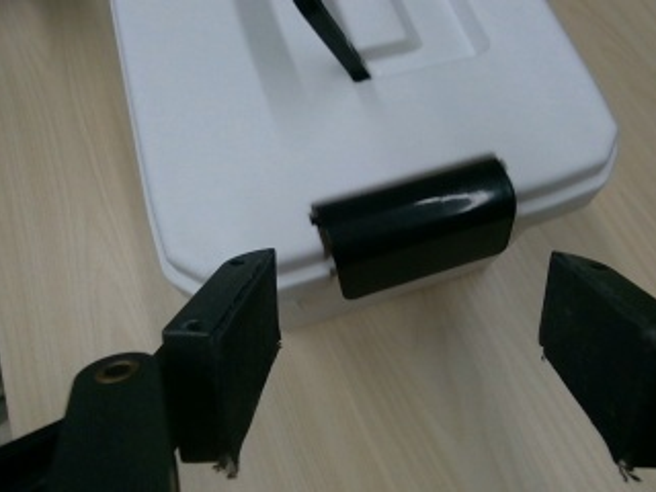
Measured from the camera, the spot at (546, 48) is 6.8 inches away.
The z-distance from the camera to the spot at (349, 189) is 6.1 inches.
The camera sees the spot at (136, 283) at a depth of 11.9 inches.
